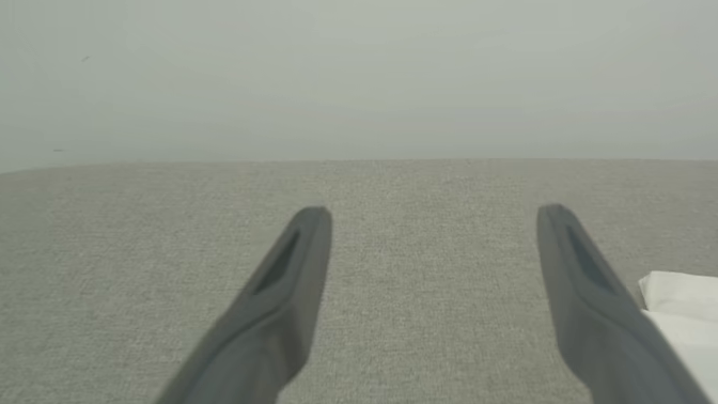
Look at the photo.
- Check: the spot at x=81, y=96 nearer than 100 cm to camera? Answer yes or no.
= yes
- Depth to the spot at x=280, y=185, please. In centimetres, please. Digits only.
= 43.6
- which is nearer, the spot at x=51, y=213 or the spot at x=300, y=118
= spot at x=51, y=213
- What is the depth value of the spot at x=147, y=181 in centimetres? Digits only.
= 45.6
- From where this photo was taken, how far away is the spot at x=103, y=81 in centimetres? Digits only.
= 60.8
- How far into the scene is the spot at x=387, y=16, counting from the camera in centimetres? Digits only.
= 55.1
- How far are the spot at x=147, y=181 and the spot at x=51, y=213 from each other in centimetres? Digits only.
= 7.0
- What is the Euclidean distance between the spot at x=300, y=118 and the spot at x=387, y=16 in centimetres? Digits only.
= 15.3
